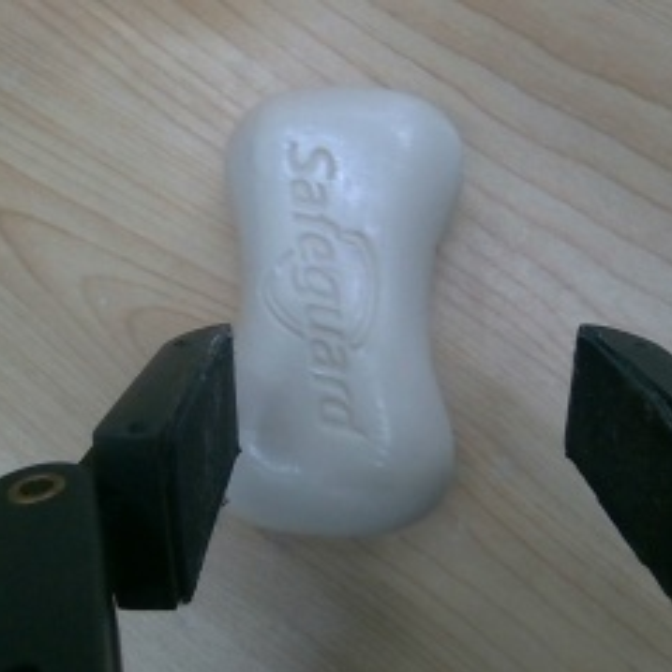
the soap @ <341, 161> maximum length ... 8.9cm.
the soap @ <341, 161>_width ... 3.7cm.
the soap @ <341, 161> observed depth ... 11.8cm.
